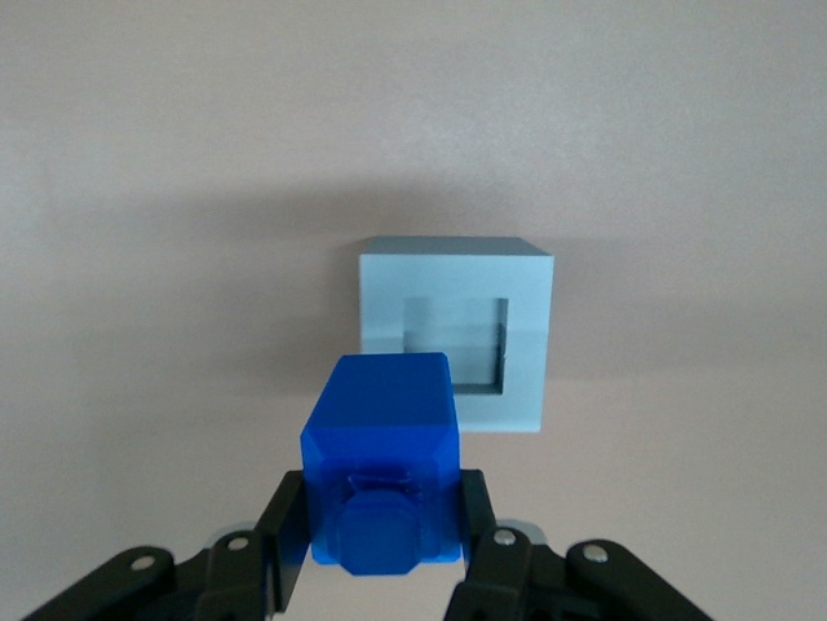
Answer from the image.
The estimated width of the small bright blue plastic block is 1.7 inches.
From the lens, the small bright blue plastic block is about 5.4 inches away.
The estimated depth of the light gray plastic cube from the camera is 9.8 inches.
